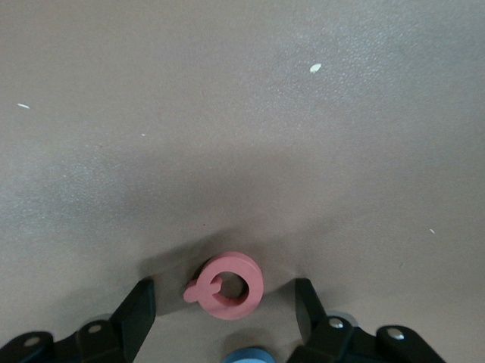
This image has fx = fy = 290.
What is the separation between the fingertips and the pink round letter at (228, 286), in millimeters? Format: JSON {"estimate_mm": 16}
